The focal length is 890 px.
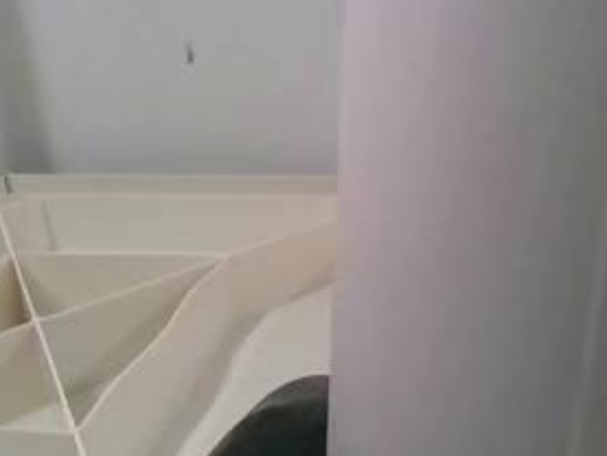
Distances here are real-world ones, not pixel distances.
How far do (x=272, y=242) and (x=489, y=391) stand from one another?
0.401m

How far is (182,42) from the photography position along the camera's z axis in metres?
0.622

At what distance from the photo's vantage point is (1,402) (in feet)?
1.123

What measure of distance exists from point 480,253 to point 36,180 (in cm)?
59.8

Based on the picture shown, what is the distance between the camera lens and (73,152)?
65.6 cm

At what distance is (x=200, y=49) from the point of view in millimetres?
620

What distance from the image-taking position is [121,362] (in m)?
0.374

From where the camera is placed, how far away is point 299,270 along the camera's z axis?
0.459 metres

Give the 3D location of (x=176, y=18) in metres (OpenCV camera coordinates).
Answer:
(-0.082, -0.138, 0.620)

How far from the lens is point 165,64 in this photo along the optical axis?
0.628 meters

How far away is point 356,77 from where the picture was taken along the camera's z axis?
6.2 centimetres

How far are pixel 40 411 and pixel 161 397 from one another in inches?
2.17

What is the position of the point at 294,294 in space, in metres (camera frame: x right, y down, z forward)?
(-0.004, 0.034, 0.453)

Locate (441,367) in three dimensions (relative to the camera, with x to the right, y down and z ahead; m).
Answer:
(0.008, 0.009, 0.053)

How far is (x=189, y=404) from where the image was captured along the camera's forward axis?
1.143 ft

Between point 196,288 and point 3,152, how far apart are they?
1.070 ft
